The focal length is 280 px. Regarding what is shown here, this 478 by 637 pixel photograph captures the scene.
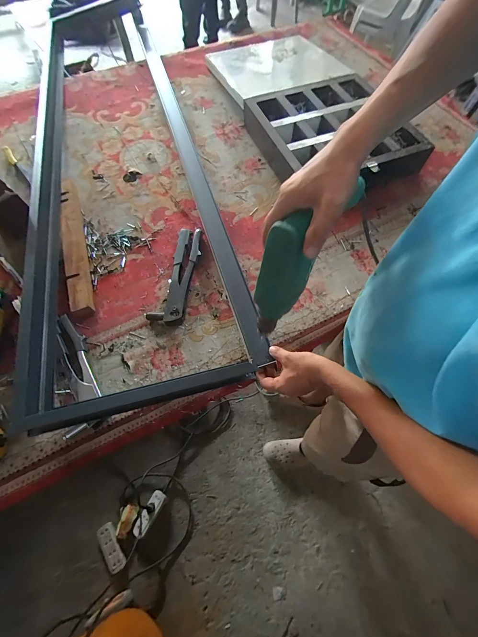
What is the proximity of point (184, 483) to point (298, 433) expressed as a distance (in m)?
0.509

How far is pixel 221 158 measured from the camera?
32.14 inches

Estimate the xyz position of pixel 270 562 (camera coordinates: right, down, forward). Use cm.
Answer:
(11.4, 89.0, 100.6)

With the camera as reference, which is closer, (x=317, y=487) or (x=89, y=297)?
(x=89, y=297)

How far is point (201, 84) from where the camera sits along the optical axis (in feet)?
3.155

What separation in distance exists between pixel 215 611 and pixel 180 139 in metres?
1.545

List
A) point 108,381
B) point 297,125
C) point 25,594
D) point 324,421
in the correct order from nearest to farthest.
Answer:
point 108,381 < point 324,421 < point 297,125 < point 25,594

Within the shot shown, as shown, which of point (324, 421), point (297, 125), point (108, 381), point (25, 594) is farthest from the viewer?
point (25, 594)

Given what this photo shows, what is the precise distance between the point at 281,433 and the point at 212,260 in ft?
2.832

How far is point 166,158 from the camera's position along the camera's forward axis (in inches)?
31.88

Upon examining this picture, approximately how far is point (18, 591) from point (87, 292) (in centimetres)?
106.2

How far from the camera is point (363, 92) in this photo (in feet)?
2.782

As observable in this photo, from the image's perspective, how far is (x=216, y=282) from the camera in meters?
0.632

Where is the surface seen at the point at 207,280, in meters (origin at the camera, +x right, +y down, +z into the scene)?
(-0.072, -0.086, 0.633)

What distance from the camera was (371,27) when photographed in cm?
179.4

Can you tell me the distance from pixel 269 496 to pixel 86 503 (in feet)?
2.278

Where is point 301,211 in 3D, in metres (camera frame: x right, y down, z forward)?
(0.074, -0.128, 0.330)

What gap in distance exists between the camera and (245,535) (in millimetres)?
1042

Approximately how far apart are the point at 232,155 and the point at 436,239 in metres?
0.719

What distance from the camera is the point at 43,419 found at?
1.337 feet

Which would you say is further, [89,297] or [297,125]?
[297,125]

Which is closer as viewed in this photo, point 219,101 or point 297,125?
point 297,125

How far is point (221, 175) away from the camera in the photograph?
777 mm
